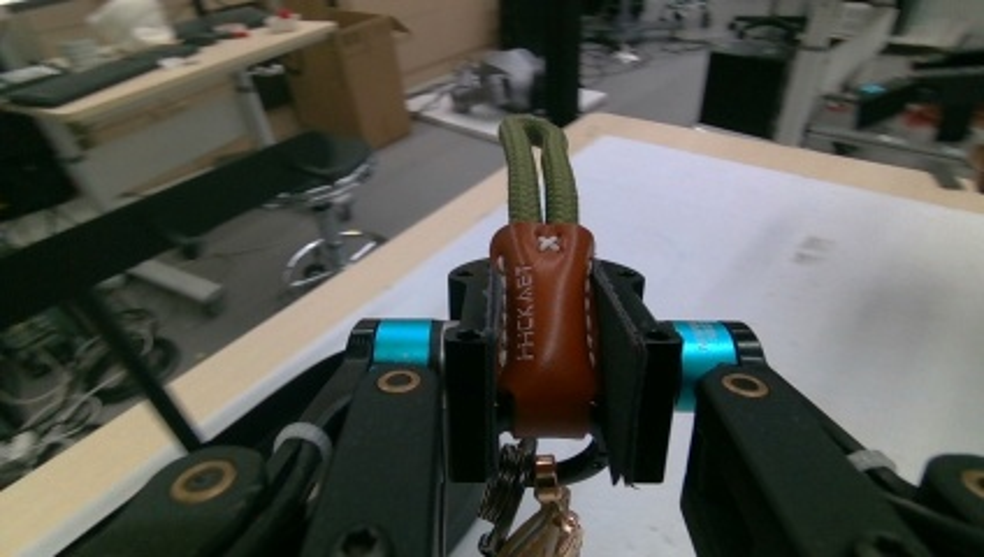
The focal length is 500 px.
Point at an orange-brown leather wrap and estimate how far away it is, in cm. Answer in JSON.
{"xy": [548, 333], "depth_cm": 9.2}
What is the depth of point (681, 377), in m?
0.07
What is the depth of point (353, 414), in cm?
6.3
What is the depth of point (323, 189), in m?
1.13
